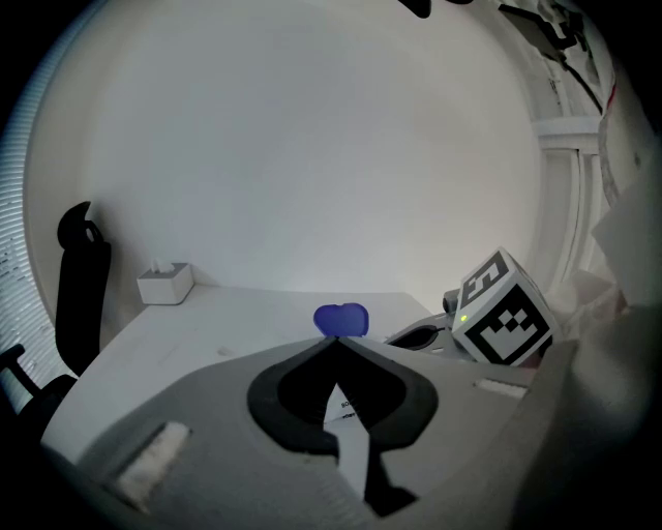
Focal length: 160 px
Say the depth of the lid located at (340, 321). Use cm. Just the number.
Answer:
25.2
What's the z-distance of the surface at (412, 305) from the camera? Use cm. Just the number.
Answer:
44.8
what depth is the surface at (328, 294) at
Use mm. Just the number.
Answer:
453
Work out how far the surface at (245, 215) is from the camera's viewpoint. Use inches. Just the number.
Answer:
13.9
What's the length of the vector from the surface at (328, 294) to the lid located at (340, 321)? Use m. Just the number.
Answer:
0.202
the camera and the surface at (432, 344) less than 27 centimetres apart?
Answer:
Yes.
